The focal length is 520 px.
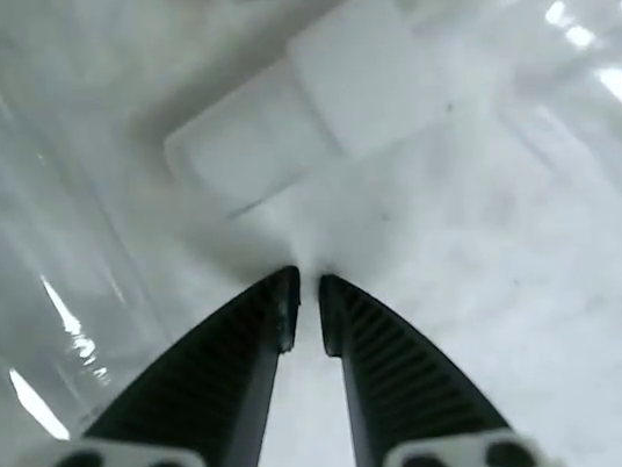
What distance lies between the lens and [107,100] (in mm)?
109

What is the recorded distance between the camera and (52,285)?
0.135m

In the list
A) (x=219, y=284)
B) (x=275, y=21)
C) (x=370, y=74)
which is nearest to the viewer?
(x=370, y=74)

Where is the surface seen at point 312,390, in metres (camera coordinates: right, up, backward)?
(0.001, -0.043, -0.144)

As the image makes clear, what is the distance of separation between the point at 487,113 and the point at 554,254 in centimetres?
3.8

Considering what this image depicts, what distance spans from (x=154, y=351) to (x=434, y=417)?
0.273 feet

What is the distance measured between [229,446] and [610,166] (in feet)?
0.300

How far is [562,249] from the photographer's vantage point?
0.380 ft

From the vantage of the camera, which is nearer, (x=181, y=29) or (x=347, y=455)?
(x=181, y=29)

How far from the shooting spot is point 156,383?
9.6 centimetres

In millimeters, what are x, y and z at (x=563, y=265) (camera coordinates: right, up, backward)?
(58, -7, -118)

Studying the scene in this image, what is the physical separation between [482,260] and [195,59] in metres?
0.076

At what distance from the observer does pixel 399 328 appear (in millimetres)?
110

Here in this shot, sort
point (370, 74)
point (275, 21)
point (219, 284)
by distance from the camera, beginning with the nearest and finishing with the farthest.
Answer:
point (370, 74)
point (275, 21)
point (219, 284)

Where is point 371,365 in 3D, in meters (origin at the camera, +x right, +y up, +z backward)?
(0.012, -0.026, -0.101)

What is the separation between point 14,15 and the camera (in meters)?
0.103

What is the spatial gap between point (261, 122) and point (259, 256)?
0.051 metres

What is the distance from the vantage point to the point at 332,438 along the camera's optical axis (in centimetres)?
15.2

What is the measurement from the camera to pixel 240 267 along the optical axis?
12.7cm

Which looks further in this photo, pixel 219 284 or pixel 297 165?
pixel 219 284

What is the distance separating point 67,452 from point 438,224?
8.2 centimetres

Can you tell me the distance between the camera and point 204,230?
123mm

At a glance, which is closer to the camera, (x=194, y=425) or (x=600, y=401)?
(x=194, y=425)
